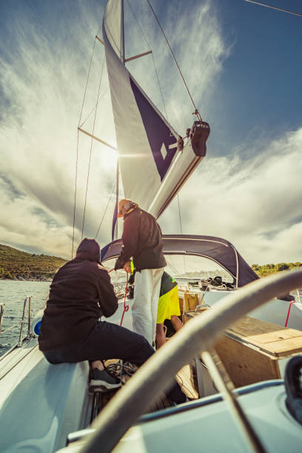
[request] Estimate how far from the lens the sneaker seen at 103,380 is. Report lengths in centimetres. Round it. Answer in JSON.
[reply] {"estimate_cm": 173}
[request] Estimate how far from the lens the black jacket seen at 77,299 is. Report lengths in centimetres. Round it. Answer in JSON.
[reply] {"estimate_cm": 161}
[request] Estimate how far from the lens the white trousers is. Report lengths in centimetres. Round it. Answer in JSON.
[reply] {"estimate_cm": 232}
[request] Estimate how far from the lens the point at 60,327 is. Report lengths in centimetres. Round it. Answer in JSON.
[reply] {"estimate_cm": 153}
[request] Estimate how far from the lens the point at 197,132 is. Report lengths in centimetres. Round it. Answer in JSON.
[reply] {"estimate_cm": 234}
[request] Estimate how far from the lens the point at 294,381 is. Report lengths in centimetres. Round it. Answer in JSON.
[reply] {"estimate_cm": 83}
[request] What's the depth to the point at 293,384, in centimetres? Round it. Answer in JSON.
[reply] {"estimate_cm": 83}
